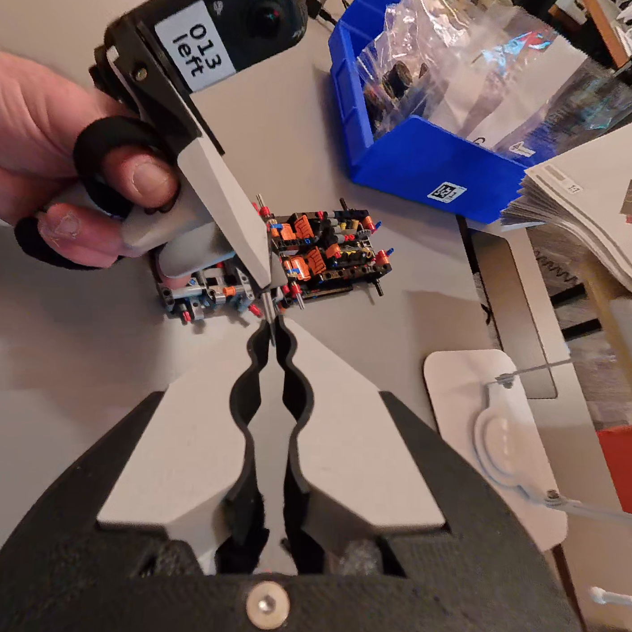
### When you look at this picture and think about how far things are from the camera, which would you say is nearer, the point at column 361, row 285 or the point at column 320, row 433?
The point at column 320, row 433.

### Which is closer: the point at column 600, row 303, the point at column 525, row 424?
The point at column 600, row 303.

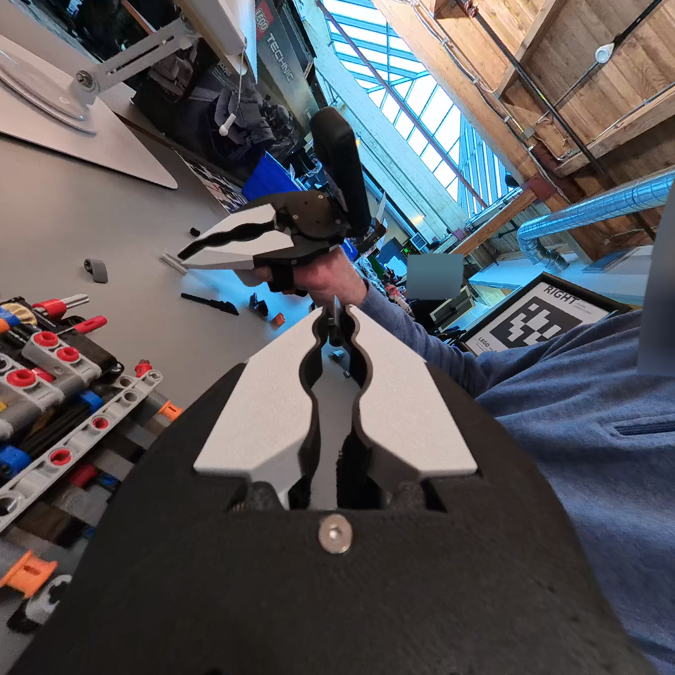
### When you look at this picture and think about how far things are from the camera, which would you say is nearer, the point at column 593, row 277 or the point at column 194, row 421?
The point at column 194, row 421.

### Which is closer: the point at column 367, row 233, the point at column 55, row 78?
The point at column 55, row 78.

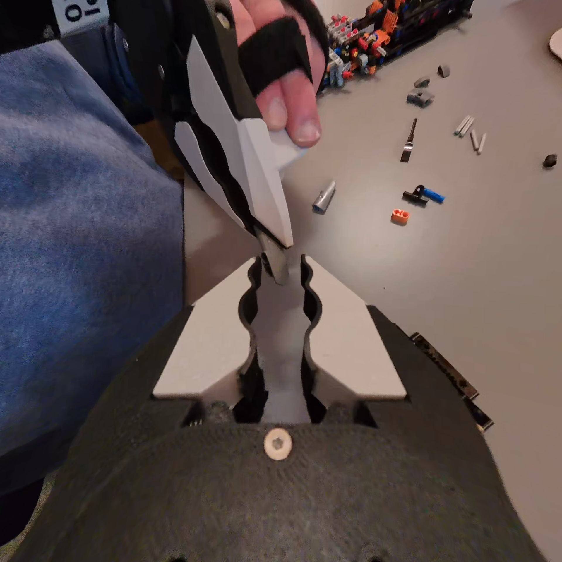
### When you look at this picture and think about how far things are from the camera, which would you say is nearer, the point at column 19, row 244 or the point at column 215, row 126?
The point at column 215, row 126.

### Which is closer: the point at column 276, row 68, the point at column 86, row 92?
The point at column 276, row 68.

